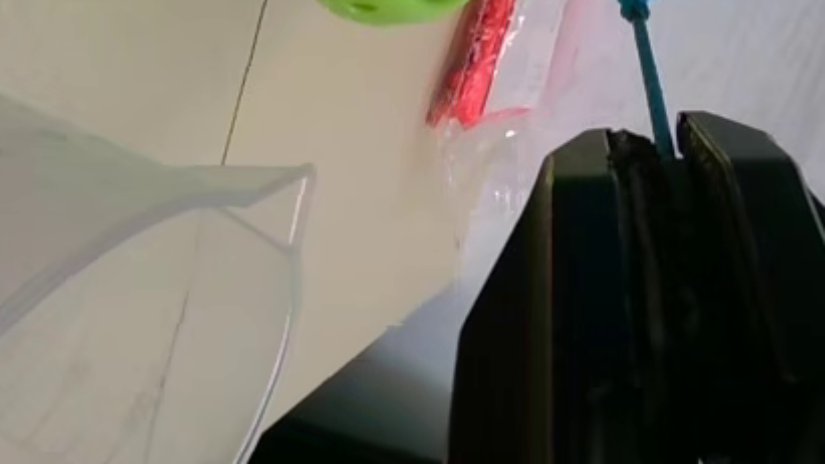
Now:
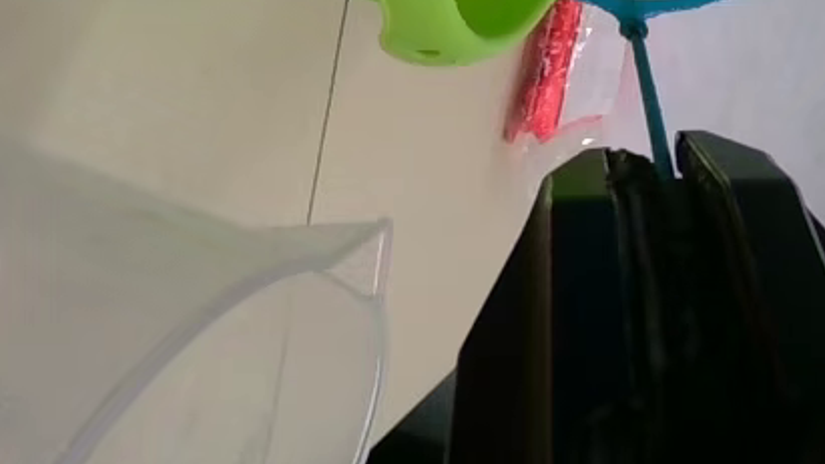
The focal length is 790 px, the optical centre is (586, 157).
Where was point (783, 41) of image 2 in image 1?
[712, 48]
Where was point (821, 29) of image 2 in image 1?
[750, 39]
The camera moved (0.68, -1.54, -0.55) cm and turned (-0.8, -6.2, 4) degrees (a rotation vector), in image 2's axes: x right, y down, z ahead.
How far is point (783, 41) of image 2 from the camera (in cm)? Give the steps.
Same point in image 1: (712, 48)
Lens distortion: small
Without the rotation = (712, 48) rotated by (0.8, 6.2, -4) degrees = (793, 22)
Disparity in y = 22 - 41 = -19 px
Pixels from centre = 22 - 157 = -135 px
Depth = (focal length × move down - pixels from centre × move ahead) / disparity = (790 × (-1.54) - (-135) × (-0.55)) / (-19) = (-1216.6 - 74.25) / (-19) = -1290.85 / (-19) = 67.9 cm
